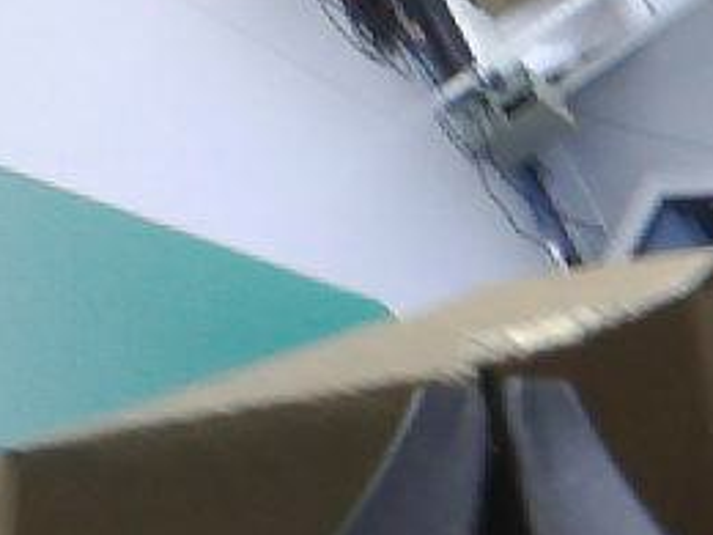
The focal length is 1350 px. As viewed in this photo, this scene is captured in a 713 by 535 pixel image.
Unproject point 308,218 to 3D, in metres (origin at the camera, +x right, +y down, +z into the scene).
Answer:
(-0.112, -0.117, 3.220)

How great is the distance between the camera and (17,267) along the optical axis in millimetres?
695

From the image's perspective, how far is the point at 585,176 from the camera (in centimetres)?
476.7

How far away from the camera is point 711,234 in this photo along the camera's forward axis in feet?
14.93

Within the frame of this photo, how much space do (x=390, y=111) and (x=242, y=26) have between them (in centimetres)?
74.7

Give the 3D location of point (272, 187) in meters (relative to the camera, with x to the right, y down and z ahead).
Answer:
(-0.191, -0.183, 3.129)

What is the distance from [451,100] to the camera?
15.146 feet

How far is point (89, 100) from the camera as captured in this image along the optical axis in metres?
2.64

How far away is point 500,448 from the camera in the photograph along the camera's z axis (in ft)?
0.34

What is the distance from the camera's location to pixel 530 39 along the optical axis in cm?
479.2

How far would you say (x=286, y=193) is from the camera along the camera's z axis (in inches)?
125.30

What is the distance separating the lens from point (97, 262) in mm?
755

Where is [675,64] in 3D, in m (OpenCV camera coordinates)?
(1.129, -0.715, 4.684)
